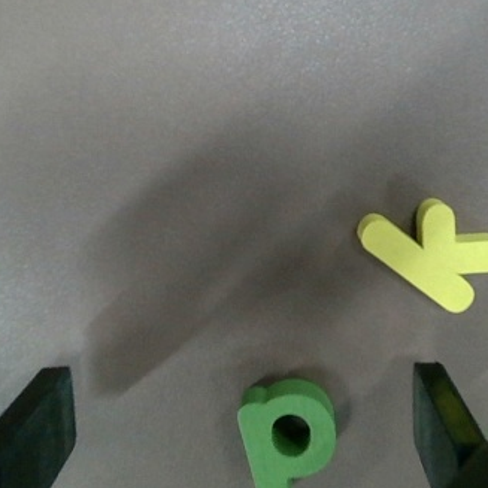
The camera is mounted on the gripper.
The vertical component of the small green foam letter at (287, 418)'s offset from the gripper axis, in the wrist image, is 8 mm down.
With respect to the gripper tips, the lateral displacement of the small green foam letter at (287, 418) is 12 mm to the right.
